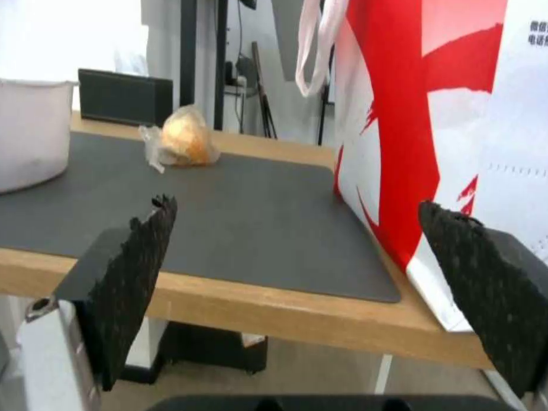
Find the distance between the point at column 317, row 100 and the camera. ~115.6 inches
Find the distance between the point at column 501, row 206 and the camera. ~7.9 inches
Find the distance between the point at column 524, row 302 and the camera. ~3.0 inches
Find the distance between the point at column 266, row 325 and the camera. ~9.5 inches
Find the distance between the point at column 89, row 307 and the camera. ~2.8 inches
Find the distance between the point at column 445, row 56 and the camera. ~8.0 inches
